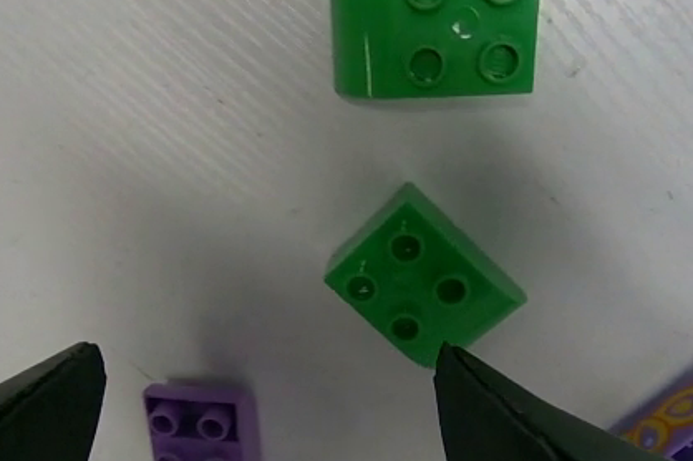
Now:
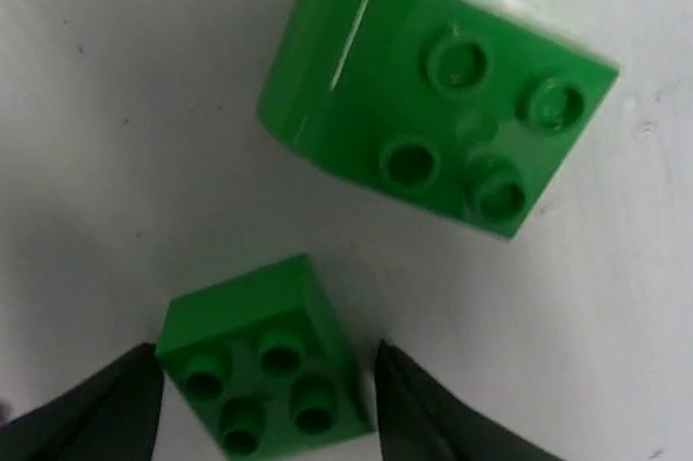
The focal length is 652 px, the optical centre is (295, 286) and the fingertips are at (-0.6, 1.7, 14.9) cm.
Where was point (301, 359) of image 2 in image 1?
[422, 244]
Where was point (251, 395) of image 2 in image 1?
[398, 286]
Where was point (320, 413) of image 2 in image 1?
[454, 284]
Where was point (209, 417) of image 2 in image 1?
[373, 312]
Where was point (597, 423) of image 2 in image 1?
out of view
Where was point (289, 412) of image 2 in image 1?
[432, 291]
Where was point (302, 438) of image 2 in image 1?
[450, 309]
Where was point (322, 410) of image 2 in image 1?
[454, 280]
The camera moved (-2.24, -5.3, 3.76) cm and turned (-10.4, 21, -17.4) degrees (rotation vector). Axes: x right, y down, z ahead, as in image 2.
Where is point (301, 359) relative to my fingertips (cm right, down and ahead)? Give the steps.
Match in image 1: (422, 244)
Lens distortion: small
Without the rotation = (422, 244) rotated by (10.4, -21, 17.4) degrees = (209, 128)
Parallax in y = 128 - 359 = -231 px
Pixels from centre = 128 - 286 = -158 px
Depth = (focal length * move down - pixels from centre * move ahead) / parallax = (652 * (-5.3) - (-158) * 3.76) / (-231) = (-3455.6 - (-594.08)) / (-231) = -2861.52 / (-231) = 12.4 cm
Right of the camera = (x - centre x) * depth / focal length = (301 - 295) * 12.4 / 652 = 0.1 cm
Down from the camera = (y - centre y) * depth / focal length = (359 - 286) * 12.4 / 652 = 1.4 cm
From the fingertips = (right, down, depth) - fingertips = (0.1, 1.4, 12.4) - (-0.6, 1.7, 14.9) = (0.7, -0.3, -2.5) cm
Between the fingers? no
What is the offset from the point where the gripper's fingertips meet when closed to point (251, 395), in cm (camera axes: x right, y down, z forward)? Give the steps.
Match in image 1: (398, 286)
Lens distortion: small
Without the rotation = (398, 286) rotated by (10.4, -21, 17.4) degrees = (173, 161)
Parallax in y = 161 - 395 = -234 px
Pixels from centre = 161 - 286 = -125 px
Depth = (focal length * move down - pixels from centre * move ahead) / parallax = (652 * (-5.3) - (-125) * 3.76) / (-234) = (-3455.6 - (-470)) / (-234) = -2985.6 / (-234) = 12.8 cm
Right of the camera = (x - centre x) * depth / focal length = (251 - 295) * 12.8 / 652 = -0.9 cm
Down from the camera = (y - centre y) * depth / focal length = (395 - 286) * 12.8 / 652 = 2.1 cm
From the fingertips = (right, down, depth) - fingertips = (-0.9, 2.1, 12.8) - (-0.6, 1.7, 14.9) = (-0.3, 0.4, -2.1) cm
Between the fingers? maybe
